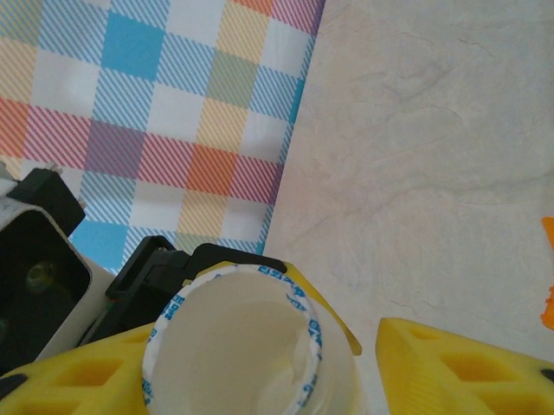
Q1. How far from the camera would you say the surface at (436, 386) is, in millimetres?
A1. 61 millimetres

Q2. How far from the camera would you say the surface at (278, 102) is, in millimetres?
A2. 688 millimetres

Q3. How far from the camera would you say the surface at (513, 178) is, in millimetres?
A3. 258 millimetres

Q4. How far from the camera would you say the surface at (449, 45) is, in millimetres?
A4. 335 millimetres

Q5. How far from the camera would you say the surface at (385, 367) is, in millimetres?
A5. 87 millimetres

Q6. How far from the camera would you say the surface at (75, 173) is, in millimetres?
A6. 581 millimetres

